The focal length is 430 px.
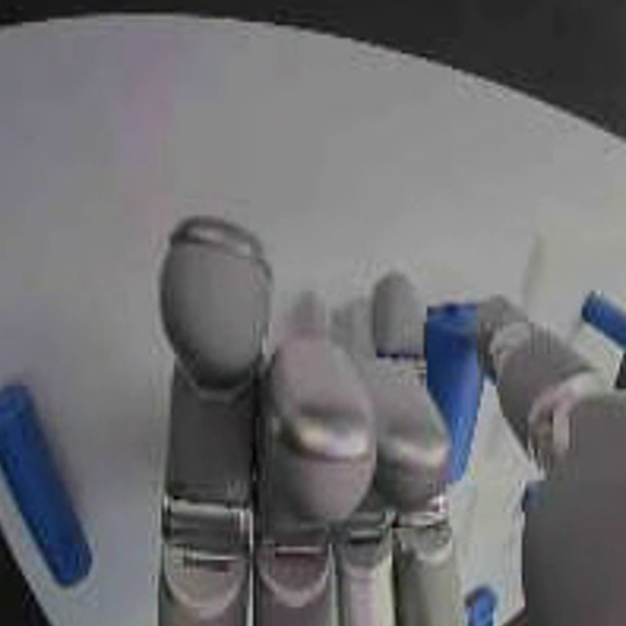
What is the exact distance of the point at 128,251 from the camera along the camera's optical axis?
0.385 ft

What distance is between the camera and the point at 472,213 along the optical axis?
160 mm

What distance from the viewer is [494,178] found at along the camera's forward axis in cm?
15.8

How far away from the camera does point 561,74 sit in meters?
0.159

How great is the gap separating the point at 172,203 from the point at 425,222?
87mm

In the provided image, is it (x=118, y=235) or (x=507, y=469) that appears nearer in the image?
(x=118, y=235)

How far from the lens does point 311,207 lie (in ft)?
0.442

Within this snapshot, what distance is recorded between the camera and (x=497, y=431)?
223mm

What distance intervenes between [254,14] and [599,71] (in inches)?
6.38

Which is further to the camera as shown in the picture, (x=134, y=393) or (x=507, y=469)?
(x=507, y=469)

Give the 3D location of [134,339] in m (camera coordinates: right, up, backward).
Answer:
(-0.053, -0.005, -0.125)

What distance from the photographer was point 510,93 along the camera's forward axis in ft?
0.486

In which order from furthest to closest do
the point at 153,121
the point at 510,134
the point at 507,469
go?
the point at 507,469 > the point at 510,134 > the point at 153,121

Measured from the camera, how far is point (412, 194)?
14.7cm

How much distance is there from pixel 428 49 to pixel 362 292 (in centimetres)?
7.2

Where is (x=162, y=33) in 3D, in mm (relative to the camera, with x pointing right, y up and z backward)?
(-41, 56, -103)

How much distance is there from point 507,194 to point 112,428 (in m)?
0.162

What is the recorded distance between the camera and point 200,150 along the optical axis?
117 mm

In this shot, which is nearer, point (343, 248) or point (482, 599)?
point (343, 248)

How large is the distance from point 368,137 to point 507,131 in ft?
0.203

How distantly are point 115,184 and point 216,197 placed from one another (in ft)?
0.092

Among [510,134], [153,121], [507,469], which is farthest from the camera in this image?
[507,469]

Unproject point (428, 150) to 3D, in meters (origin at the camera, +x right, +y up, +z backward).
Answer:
(0.038, 0.047, -0.143)
